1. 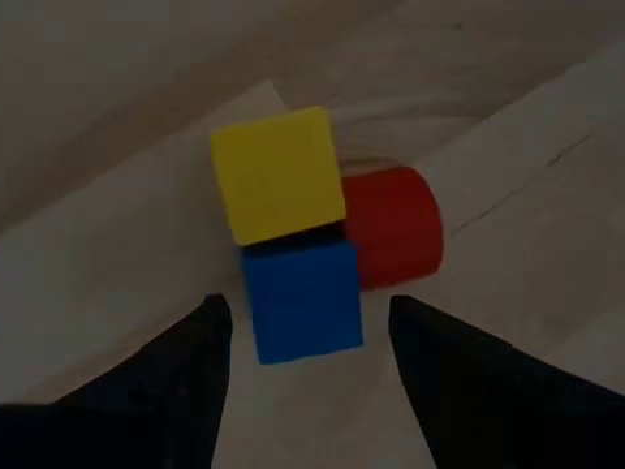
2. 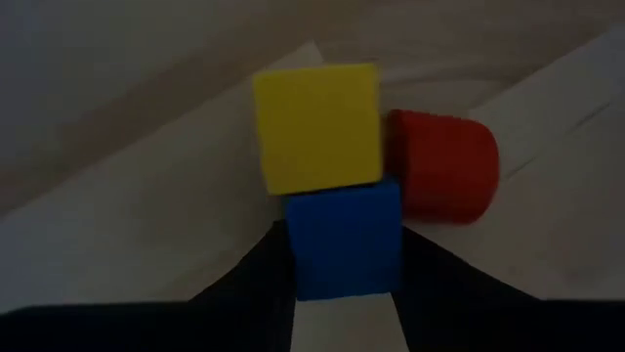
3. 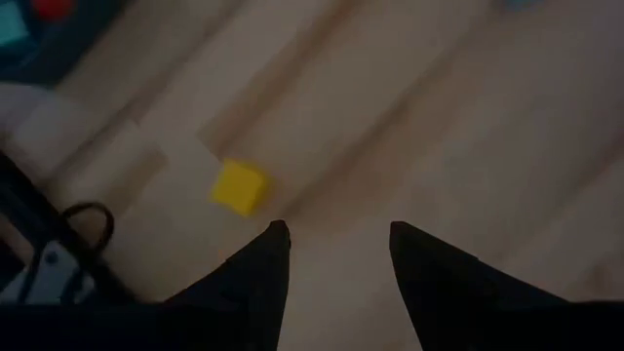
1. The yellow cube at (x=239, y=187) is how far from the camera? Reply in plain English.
The camera is 0.22 m from the yellow cube at (x=239, y=187).
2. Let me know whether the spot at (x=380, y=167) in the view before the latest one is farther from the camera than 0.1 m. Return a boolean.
false
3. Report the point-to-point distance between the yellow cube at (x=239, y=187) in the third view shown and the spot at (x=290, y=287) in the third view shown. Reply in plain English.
Roughly 0.09 m in a straight line.
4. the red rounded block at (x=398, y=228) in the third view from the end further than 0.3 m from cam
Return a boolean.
false
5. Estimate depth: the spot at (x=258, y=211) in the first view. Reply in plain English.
0.10 m.
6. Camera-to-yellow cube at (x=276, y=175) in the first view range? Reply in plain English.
Its depth is about 0.10 m.
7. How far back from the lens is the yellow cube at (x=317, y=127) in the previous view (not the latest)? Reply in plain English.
Around 0.07 m.
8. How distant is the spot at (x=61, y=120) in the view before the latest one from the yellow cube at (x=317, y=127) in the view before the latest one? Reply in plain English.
Estimated: 0.08 m.
